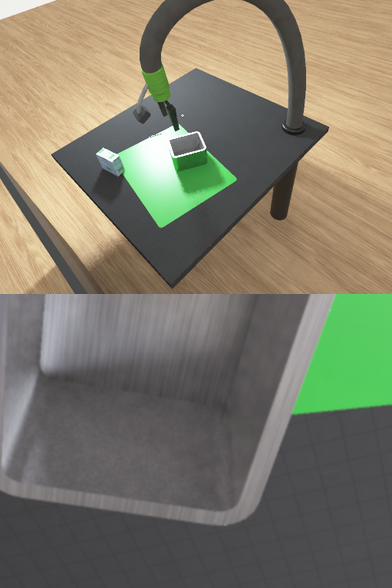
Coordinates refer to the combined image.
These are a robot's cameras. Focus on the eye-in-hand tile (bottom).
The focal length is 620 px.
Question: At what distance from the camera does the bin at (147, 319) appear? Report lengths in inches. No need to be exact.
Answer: 11 in

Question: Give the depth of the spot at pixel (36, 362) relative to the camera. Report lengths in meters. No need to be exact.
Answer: 0.27 m

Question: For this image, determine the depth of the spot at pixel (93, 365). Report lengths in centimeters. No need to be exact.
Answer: 28 cm

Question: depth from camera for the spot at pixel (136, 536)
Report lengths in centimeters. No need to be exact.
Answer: 36 cm

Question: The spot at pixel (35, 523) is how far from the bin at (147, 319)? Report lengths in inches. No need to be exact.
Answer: 6 in

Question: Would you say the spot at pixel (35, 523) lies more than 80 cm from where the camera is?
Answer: no

